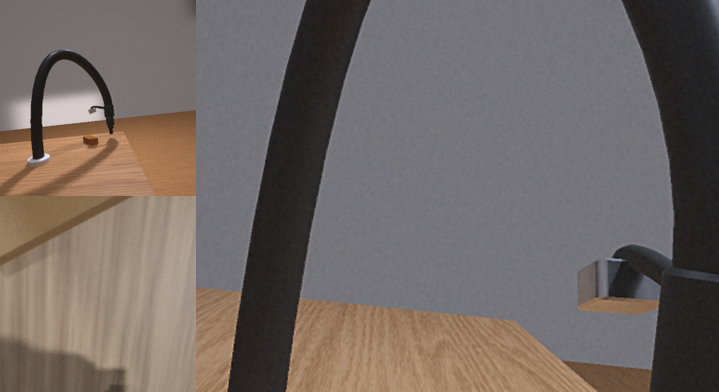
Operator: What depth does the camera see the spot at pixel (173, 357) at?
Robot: 16.1 cm
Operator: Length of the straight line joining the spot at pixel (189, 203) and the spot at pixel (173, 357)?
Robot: 9.1 cm
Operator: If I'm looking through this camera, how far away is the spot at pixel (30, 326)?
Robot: 15.7 cm
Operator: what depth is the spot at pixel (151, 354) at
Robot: 16.1 cm
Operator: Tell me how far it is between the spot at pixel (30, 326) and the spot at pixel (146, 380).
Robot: 8.3 cm
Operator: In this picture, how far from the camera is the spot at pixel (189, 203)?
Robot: 14.8 cm
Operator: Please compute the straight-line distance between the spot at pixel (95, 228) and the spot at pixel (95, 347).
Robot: 7.0 cm
